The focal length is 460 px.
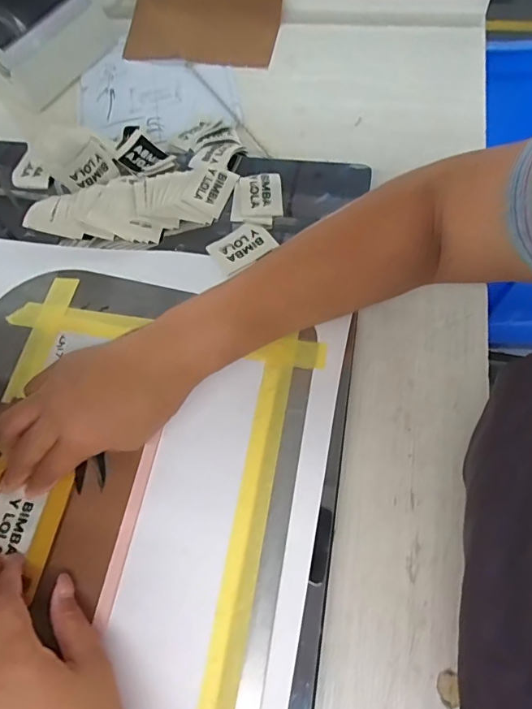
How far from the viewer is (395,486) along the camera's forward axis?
0.346m

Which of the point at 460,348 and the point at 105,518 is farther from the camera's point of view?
the point at 460,348

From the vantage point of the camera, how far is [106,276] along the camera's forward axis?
430mm

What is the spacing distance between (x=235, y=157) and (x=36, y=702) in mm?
470

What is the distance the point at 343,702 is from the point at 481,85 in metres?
0.609

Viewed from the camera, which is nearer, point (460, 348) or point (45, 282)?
point (460, 348)

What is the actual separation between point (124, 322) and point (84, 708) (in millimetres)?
275

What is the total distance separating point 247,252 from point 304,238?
0.105 m

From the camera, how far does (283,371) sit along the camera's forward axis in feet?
1.223

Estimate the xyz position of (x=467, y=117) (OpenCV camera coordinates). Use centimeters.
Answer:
(22.2, -26.1, 50.3)

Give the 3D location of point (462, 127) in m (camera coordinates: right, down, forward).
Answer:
(0.213, -0.246, 0.495)

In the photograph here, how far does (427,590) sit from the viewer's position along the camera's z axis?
0.313 m

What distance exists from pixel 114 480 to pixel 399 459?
220 mm

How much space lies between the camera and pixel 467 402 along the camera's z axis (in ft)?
1.186

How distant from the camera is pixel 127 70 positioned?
0.585 meters

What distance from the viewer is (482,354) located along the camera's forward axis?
37.8cm

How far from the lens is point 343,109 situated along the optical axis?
1.723 ft

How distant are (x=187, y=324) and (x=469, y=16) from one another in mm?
563

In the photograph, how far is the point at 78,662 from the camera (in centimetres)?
27.5

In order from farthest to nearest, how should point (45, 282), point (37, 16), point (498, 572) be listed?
point (37, 16) > point (45, 282) > point (498, 572)

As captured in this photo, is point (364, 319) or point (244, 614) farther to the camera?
point (364, 319)

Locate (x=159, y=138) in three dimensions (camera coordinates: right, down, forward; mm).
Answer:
(-121, -246, 529)

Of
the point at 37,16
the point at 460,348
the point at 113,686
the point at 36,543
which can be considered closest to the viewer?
the point at 113,686
